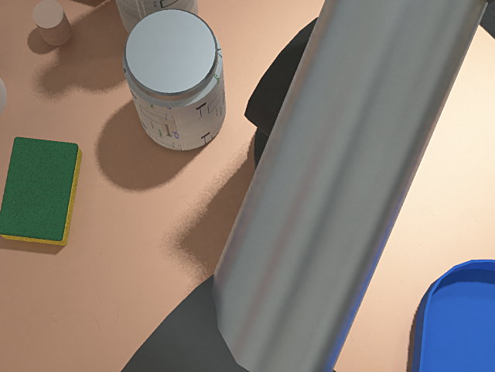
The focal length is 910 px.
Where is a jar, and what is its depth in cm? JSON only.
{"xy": [175, 78], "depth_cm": 72.2}
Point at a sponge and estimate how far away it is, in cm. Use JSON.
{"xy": [40, 191], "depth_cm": 81.9}
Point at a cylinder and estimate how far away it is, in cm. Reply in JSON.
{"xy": [52, 22], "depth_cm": 84.7}
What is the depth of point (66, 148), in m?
0.829
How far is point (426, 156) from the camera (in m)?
0.855
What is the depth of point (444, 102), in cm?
48.7
